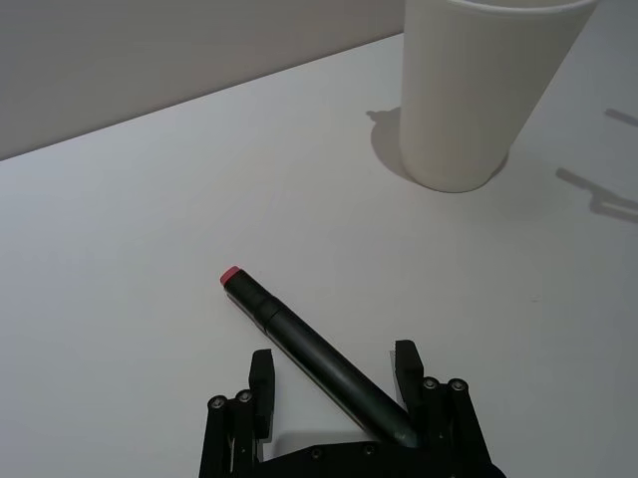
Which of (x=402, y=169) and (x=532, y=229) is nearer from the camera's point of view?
(x=532, y=229)

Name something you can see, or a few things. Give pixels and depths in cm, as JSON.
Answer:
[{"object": "pen holder", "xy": [478, 100], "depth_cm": 18.3}]

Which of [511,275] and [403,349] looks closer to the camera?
[403,349]

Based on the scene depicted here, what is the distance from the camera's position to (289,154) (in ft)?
0.892

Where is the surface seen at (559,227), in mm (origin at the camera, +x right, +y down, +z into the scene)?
(143, -3, 234)

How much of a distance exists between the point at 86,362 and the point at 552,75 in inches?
10.16

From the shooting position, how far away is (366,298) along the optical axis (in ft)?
0.687

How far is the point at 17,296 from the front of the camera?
20.2cm

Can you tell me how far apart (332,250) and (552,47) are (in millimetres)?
140

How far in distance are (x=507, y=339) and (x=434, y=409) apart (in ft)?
0.248

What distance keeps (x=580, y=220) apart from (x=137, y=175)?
0.280m

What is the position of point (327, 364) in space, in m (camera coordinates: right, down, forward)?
(0.003, 0.058, 0.172)

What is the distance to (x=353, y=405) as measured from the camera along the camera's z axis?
0.162 metres

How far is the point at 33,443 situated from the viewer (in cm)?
16.7

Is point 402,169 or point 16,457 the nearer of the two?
point 16,457

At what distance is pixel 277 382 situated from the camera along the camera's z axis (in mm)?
185

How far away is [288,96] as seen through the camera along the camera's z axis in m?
0.312

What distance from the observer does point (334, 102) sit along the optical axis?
0.307m
